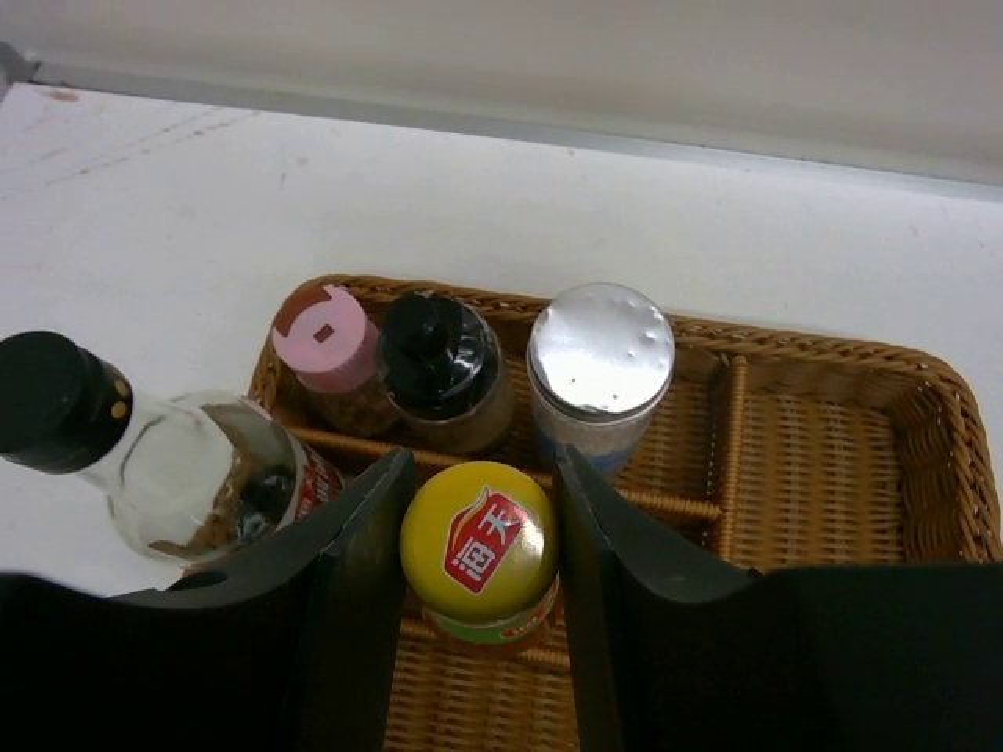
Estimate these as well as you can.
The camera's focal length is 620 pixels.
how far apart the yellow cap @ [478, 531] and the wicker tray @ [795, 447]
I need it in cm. 31.9
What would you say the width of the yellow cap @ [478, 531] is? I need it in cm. 2.9
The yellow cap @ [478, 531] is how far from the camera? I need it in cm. 10.8
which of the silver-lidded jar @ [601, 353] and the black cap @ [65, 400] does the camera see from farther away silver-lidded jar
